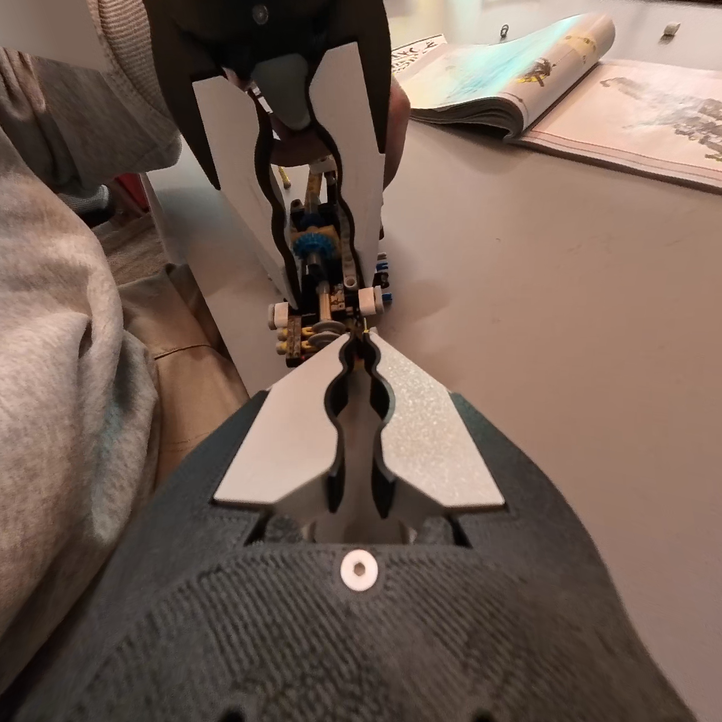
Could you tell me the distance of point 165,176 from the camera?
359 mm

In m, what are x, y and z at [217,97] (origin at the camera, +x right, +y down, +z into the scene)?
(-0.061, -0.112, 0.129)

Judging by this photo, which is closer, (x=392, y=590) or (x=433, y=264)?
(x=392, y=590)

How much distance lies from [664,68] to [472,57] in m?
0.166

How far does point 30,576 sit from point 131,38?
292 mm

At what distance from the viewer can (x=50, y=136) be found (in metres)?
0.237

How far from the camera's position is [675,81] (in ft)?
0.769

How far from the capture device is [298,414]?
0.281 feet

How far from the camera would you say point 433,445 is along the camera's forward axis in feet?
0.252

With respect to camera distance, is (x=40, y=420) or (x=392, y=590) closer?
(x=392, y=590)

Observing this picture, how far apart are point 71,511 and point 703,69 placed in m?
0.507

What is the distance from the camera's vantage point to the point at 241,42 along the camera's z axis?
0.404ft

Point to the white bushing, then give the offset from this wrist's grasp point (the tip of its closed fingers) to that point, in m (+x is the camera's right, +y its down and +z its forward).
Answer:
(370, 300), offset (0.005, -0.017, 0.007)

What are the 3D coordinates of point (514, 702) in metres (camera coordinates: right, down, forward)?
(0.019, 0.043, 0.038)

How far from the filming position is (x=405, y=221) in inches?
9.26

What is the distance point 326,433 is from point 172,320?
0.914ft

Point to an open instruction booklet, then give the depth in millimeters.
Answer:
(547, 89), 233 millimeters

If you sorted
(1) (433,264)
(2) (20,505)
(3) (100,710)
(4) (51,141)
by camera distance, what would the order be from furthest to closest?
(4) (51,141) → (1) (433,264) → (2) (20,505) → (3) (100,710)

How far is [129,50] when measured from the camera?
19.1 centimetres
